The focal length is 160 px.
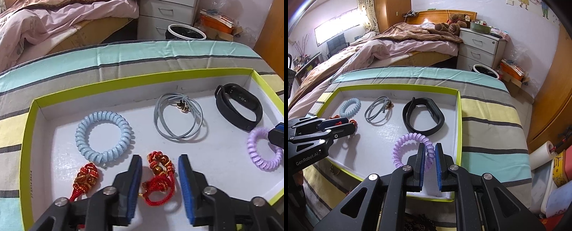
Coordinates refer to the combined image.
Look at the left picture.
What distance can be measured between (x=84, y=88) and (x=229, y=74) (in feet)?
0.571

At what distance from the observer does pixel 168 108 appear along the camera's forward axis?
0.174m

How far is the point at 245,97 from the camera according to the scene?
177 mm

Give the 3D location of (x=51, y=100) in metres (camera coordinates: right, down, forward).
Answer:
(-0.093, -0.015, 0.147)

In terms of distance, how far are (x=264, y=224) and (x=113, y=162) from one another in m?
0.120

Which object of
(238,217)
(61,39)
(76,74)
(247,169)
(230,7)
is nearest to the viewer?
(238,217)

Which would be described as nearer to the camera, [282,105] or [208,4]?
[282,105]

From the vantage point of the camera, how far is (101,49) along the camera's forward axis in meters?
0.243

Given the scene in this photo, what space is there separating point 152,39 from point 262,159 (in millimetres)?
1182

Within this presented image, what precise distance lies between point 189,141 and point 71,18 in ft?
2.452

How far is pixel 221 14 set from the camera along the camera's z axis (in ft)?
3.611

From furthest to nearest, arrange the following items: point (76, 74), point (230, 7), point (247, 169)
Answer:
point (230, 7), point (76, 74), point (247, 169)

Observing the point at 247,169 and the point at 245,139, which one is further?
the point at 245,139

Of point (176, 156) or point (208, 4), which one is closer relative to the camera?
point (176, 156)

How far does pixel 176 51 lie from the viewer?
0.250 m

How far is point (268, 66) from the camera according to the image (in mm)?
261

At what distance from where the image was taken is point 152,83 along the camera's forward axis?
169 mm

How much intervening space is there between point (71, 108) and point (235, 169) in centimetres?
17.5

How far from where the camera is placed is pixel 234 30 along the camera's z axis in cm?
108.6

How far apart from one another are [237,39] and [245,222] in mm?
1607

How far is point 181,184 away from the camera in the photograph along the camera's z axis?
10.4 cm

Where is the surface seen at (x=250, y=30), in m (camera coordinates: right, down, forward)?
(0.966, -0.796, 1.103)

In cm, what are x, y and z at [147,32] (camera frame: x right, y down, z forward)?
(2.5, -62.1, 110.3)
